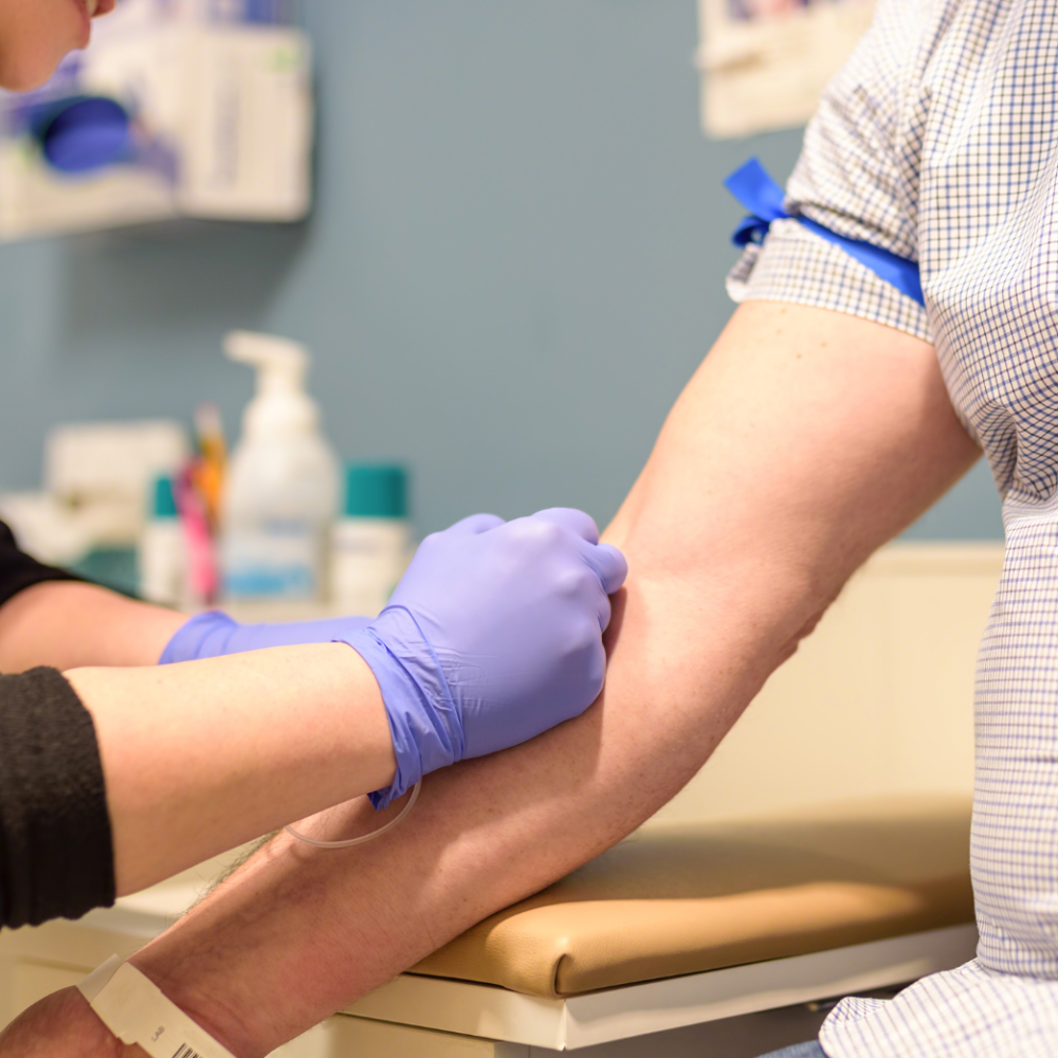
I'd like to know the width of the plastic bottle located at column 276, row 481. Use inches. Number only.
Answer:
3.3
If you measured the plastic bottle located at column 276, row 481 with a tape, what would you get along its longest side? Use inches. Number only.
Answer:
7.8
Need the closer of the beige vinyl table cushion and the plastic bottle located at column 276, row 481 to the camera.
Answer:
beige vinyl table cushion
